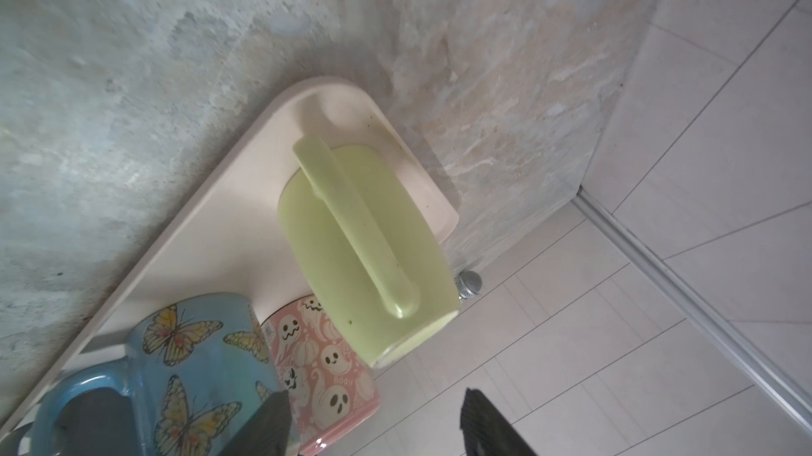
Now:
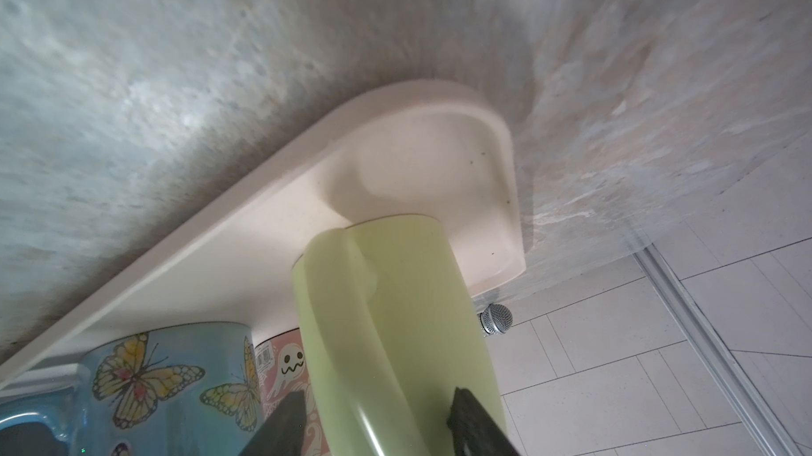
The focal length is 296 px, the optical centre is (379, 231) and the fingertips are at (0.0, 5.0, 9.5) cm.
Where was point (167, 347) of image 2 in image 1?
[192, 311]
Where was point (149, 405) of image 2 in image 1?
[187, 348]
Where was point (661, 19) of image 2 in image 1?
[440, 24]
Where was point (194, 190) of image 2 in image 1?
[203, 166]
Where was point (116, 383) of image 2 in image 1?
[160, 340]
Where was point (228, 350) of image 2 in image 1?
[237, 311]
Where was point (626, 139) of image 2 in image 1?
[475, 96]
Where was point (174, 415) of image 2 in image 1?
[207, 352]
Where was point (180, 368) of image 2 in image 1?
[204, 323]
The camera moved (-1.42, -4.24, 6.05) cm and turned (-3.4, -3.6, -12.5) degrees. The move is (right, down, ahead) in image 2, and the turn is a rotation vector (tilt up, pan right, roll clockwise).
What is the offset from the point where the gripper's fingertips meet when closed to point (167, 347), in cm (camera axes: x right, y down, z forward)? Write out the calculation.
Same point in image 1: (192, 311)
Lens distortion: small
Without the rotation = (192, 311) rotated by (3.4, 3.6, 12.5) degrees = (208, 252)
Shift in y = 252 - 347 = -95 px
Pixels from centre = 252 - 231 = 21 px
Depth = (focal length * move down - pixels from centre * move ahead) / shift = (296 * (-4.24) - 21 * 6.05) / (-95) = (-1255.04 - 127.05) / (-95) = -1382.09 / (-95) = 14.5 cm
Right of the camera ~ -10.3 cm
Down from the camera ~ 5.3 cm
Offset = (right, down, depth) - fingertips = (-10.3, 5.3, 14.5) - (0.0, 5.0, 9.5) = (-10.3, 0.3, 5.0) cm
Would the fingertips close on that exact spot? no
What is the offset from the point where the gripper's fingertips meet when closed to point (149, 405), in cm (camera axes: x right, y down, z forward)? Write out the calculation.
Same point in image 1: (187, 348)
Lens distortion: small
Without the rotation = (187, 348) rotated by (3.4, 3.6, 12.5) degrees = (198, 285)
Shift in y = 285 - 405 = -120 px
Pixels from centre = 285 - 231 = 54 px
Depth = (focal length * move down - pixels from centre * move ahead) / shift = (296 * (-4.24) - 54 * 6.05) / (-120) = (-1255.04 - 326.7) / (-120) = -1581.74 / (-120) = 13.2 cm
Right of the camera ~ -10.3 cm
Down from the camera ~ 7.2 cm
Offset = (right, down, depth) - fingertips = (-10.3, 7.2, 13.2) - (0.0, 5.0, 9.5) = (-10.3, 2.2, 3.7) cm
Would the fingertips close on that exact spot? no
